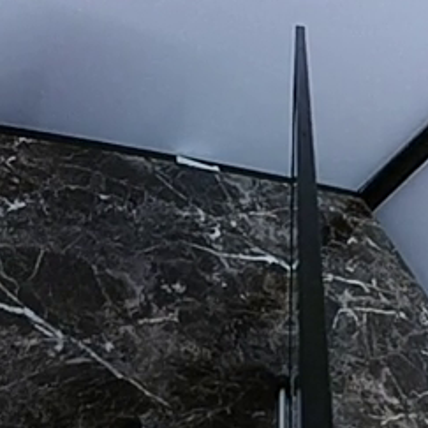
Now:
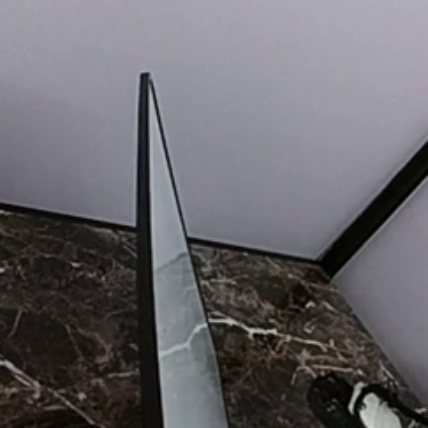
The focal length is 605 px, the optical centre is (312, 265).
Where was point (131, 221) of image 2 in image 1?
[166, 147]
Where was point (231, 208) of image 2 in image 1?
[272, 136]
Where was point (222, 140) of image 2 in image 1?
[267, 62]
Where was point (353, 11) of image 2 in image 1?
out of view
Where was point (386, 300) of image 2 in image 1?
out of view
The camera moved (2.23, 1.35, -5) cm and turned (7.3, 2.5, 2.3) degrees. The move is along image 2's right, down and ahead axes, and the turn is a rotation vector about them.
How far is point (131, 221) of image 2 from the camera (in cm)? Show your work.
Match in image 1: (166, 147)
Lens distortion: too large to triangulate
Depth ≈ 72.6 cm
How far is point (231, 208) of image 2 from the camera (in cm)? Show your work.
Match in image 1: (272, 136)
Lens distortion: small
Corrected for the turn = (272, 136) rotated by (-7.3, -2.5, -2.3) degrees = (243, 217)
Parallax in x = 243 − 231 = 12 px
Pixels from centre = 243 − 312 = -69 px
Depth = (focal length × move right − pixels from centre × move ahead) / parallax = (605 × 2.23 − (-69) × (-5)) / 12 = (1349.15 − 345) / 12 = 1004.15 / 12 = 83.7 cm
